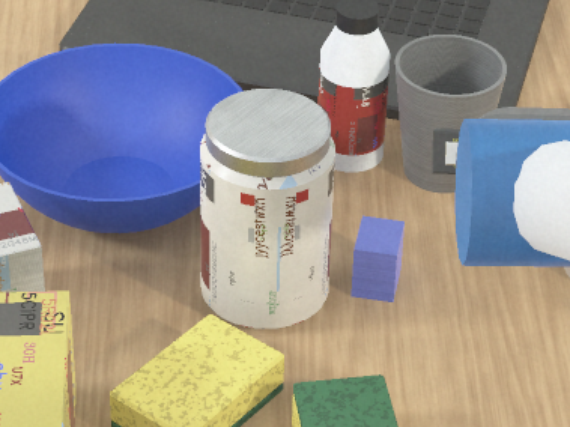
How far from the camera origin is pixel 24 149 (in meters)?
1.313

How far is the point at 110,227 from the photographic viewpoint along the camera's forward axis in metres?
1.235

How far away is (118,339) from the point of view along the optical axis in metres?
1.196

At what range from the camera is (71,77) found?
134.3cm

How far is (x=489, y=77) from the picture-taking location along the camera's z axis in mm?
1312

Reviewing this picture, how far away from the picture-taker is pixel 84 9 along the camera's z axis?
147.9cm

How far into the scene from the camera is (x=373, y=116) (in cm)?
131.5

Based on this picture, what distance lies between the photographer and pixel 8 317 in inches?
42.72
